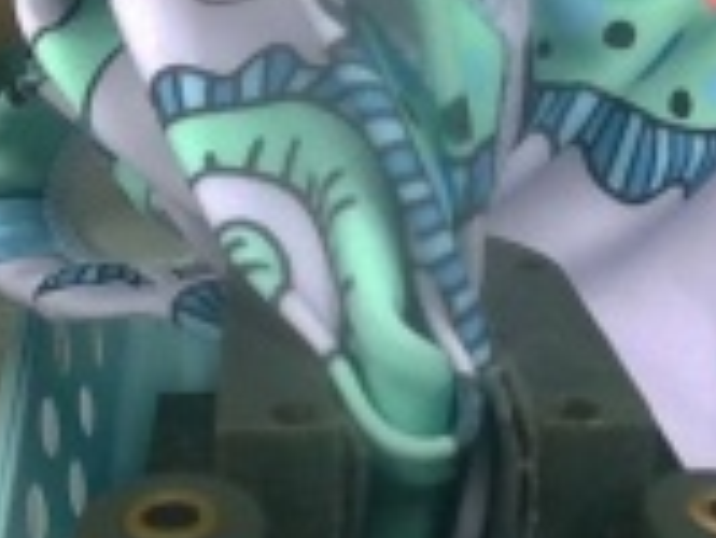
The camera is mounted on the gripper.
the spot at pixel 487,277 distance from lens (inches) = 4.0
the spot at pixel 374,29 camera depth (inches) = 3.6
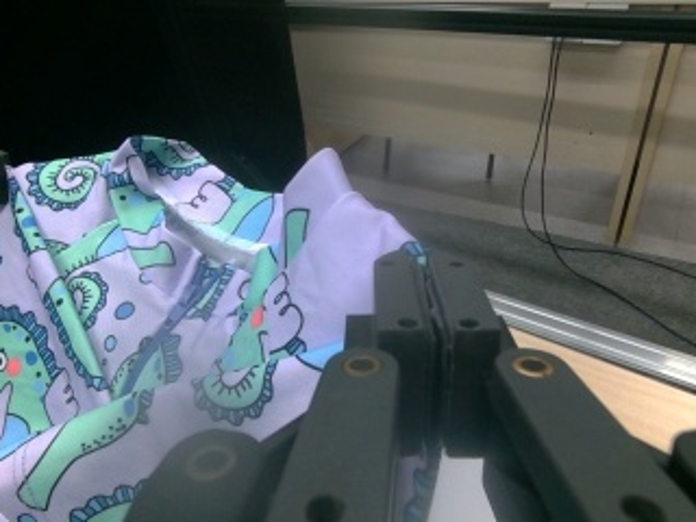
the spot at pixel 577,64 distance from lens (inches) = 44.2
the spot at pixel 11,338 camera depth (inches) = 8.6
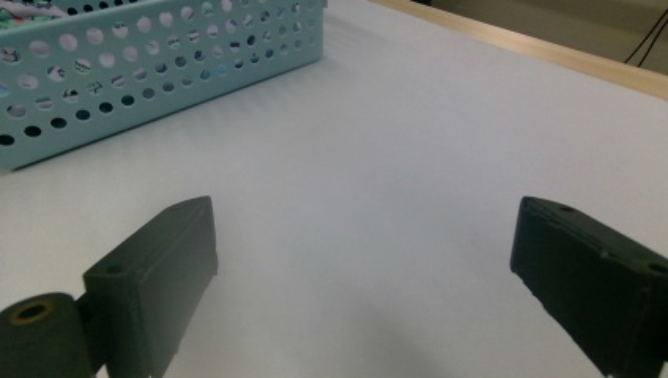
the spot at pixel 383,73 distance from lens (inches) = 12.4
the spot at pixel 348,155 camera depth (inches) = 9.2
